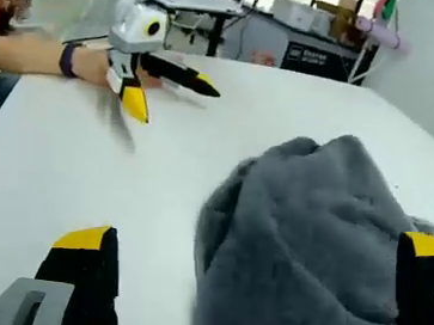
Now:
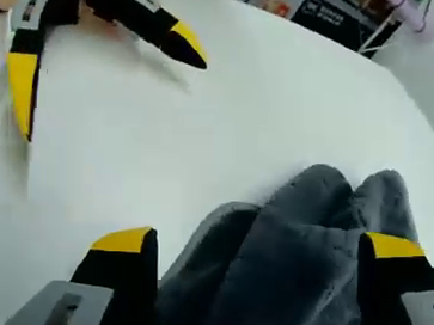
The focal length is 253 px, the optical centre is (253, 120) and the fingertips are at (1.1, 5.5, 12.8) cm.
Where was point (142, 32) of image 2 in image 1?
[180, 81]
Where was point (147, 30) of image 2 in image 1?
[183, 80]
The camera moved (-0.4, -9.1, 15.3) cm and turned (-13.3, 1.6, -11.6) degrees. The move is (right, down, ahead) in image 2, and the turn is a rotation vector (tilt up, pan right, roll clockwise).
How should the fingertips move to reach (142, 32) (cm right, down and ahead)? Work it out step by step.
Match in image 1: (180, 81)
Lens distortion: too large to triangulate
Estimated depth ~ 20.0 cm
Right of the camera ~ -9.9 cm
Down from the camera ~ -7.8 cm
From the fingertips = (right, down, depth) - fingertips = (-9.9, -7.8, 20.0) - (1.1, 5.5, 12.8) = (-11.0, -13.3, 7.2) cm
Between the fingers? no
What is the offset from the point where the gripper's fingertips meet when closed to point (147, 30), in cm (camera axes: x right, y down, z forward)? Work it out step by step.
Match in image 1: (183, 80)
Lens distortion: too large to triangulate
Estimated depth ~ 19.8 cm
Right of the camera ~ -9.3 cm
Down from the camera ~ -7.9 cm
From the fingertips = (right, down, depth) - fingertips = (-9.3, -7.9, 19.8) - (1.1, 5.5, 12.8) = (-10.4, -13.4, 7.0) cm
Between the fingers? no
